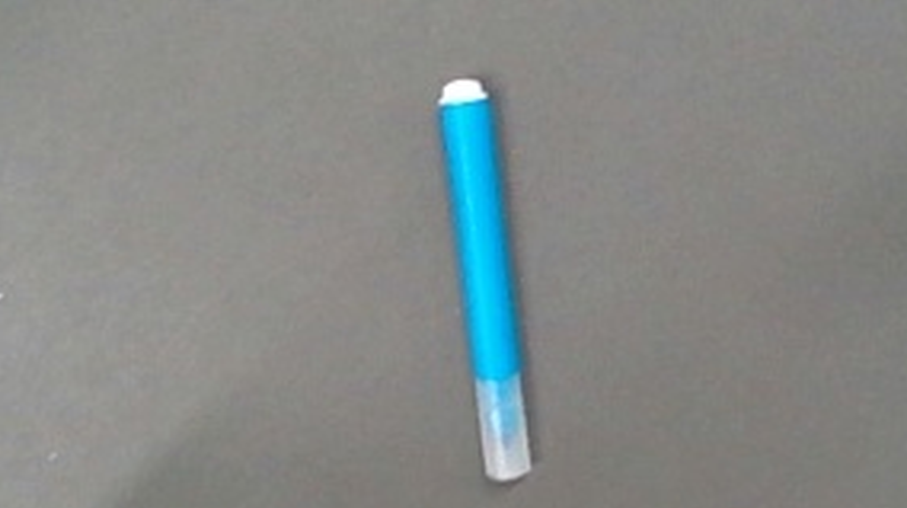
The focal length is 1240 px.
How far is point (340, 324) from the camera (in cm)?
42.1
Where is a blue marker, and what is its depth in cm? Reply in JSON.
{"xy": [467, 107], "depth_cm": 39.6}
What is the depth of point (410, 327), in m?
0.422
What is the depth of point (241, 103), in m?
0.406
